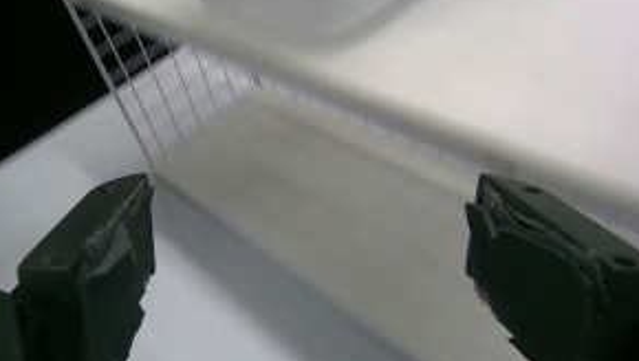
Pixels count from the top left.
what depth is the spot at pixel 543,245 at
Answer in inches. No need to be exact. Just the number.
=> 3
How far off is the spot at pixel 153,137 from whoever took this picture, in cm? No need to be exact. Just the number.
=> 52
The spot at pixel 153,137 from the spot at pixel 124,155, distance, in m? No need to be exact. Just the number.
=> 0.04
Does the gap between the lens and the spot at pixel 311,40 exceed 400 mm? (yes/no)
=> No.
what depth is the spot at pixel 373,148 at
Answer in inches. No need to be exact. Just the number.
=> 17
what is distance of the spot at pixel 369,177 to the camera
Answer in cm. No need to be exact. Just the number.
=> 42
